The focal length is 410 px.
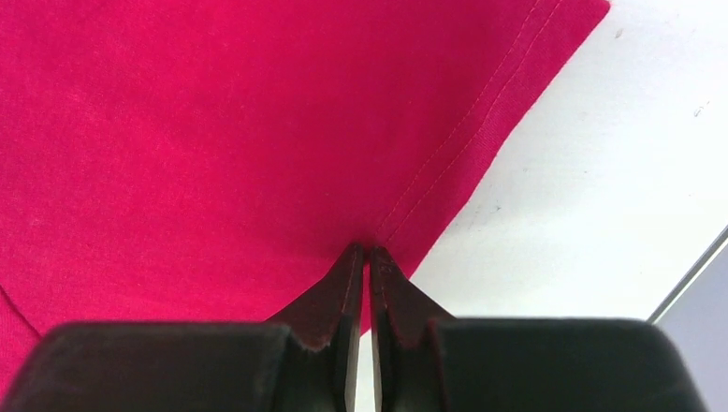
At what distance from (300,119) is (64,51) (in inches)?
2.42

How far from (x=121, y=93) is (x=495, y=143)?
114 mm

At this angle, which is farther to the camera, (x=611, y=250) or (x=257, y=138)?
(x=611, y=250)

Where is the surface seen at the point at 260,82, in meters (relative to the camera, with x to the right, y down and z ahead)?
(-0.029, -0.034, 0.113)

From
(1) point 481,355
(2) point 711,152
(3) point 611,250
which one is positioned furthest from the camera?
(3) point 611,250

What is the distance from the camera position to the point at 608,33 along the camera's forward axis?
11.9 centimetres

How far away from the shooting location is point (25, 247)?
0.13 meters

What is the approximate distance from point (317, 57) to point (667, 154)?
5.54 inches

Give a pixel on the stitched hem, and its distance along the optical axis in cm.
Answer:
(466, 125), 13.2 cm

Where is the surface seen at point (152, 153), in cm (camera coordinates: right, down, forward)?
(-6.2, -1.6, 12.0)

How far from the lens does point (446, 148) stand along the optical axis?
0.14 meters

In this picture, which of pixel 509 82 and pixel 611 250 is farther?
pixel 611 250

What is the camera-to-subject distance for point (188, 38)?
0.10 metres

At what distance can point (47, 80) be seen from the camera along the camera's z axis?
0.347 feet

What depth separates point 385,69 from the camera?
0.12 meters

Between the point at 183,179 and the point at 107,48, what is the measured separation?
1.60 inches

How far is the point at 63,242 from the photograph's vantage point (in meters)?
0.13

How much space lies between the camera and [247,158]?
126mm
